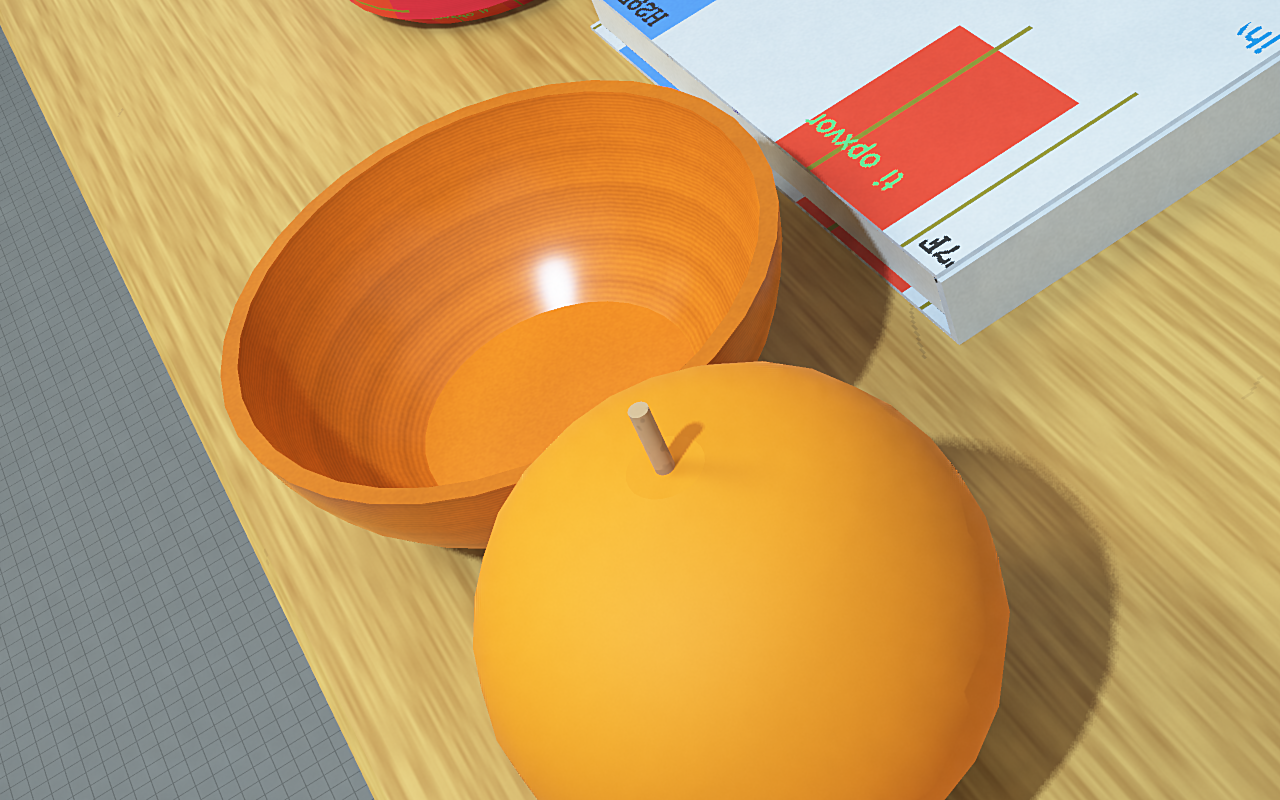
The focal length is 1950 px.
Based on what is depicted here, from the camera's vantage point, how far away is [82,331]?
6.565 ft

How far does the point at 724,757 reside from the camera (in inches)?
8.60

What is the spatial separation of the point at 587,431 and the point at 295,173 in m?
0.189

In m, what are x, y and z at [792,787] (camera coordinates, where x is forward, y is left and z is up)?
(0.220, -0.017, -0.044)

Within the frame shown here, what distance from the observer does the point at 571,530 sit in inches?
9.01

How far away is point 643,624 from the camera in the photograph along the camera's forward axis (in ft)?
0.720

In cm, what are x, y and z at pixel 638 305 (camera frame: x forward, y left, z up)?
(34.0, 0.0, 1.7)

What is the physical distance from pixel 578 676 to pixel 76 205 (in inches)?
81.01

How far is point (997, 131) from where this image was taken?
324 millimetres

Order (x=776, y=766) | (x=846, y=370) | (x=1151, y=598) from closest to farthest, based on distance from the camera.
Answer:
(x=776, y=766)
(x=1151, y=598)
(x=846, y=370)

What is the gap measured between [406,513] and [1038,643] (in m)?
0.091

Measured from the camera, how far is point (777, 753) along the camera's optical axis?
218mm

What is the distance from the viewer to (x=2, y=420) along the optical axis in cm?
194.1

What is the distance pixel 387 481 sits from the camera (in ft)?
1.056

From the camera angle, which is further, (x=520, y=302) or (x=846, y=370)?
(x=520, y=302)

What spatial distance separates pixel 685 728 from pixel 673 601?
14mm

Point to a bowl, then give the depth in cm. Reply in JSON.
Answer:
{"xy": [497, 297], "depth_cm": 34.8}

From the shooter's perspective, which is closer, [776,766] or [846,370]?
[776,766]
